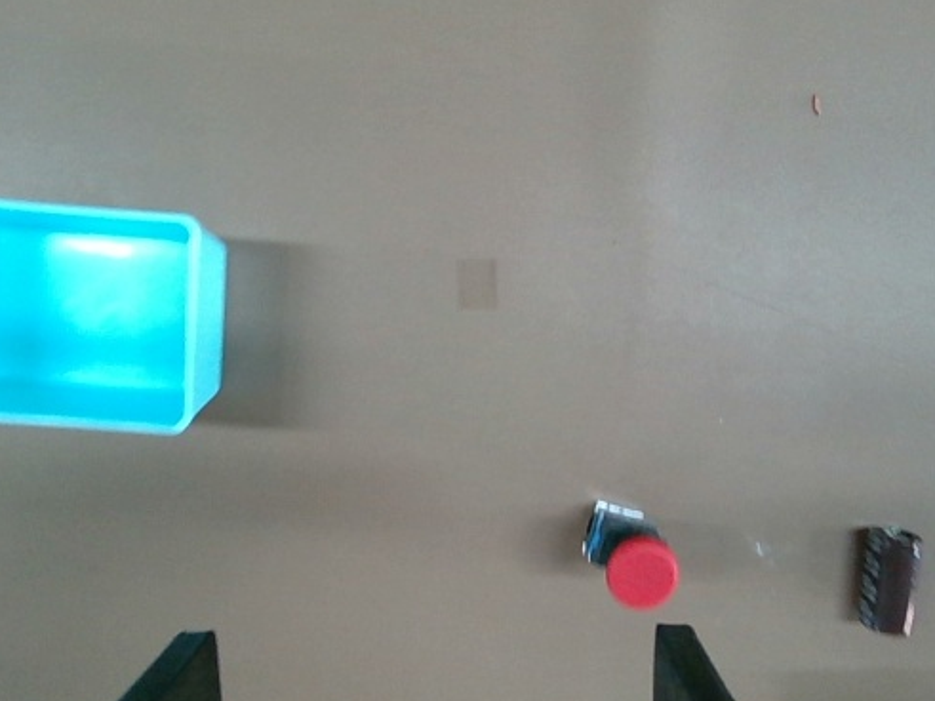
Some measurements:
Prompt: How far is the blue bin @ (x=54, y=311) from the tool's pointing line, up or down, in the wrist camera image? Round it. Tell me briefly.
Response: It's 7 cm up.

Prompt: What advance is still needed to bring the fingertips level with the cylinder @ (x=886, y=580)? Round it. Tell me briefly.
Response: 29 cm.

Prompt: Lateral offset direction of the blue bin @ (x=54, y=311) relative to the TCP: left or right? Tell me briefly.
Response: It's left for the blue bin @ (x=54, y=311).

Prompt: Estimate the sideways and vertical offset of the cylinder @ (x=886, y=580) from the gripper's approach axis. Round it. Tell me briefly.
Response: Move 26 cm right and 10 cm down.

